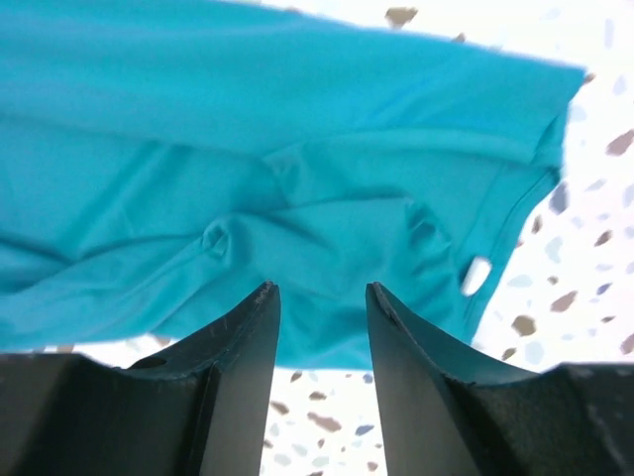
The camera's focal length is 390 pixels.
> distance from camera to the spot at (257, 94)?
approx. 22.9 centimetres
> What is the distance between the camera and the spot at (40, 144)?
approx. 23.3 centimetres
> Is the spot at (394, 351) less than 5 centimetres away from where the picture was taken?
no
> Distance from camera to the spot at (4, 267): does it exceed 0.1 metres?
yes
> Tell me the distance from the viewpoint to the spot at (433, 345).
approx. 8.5 centimetres
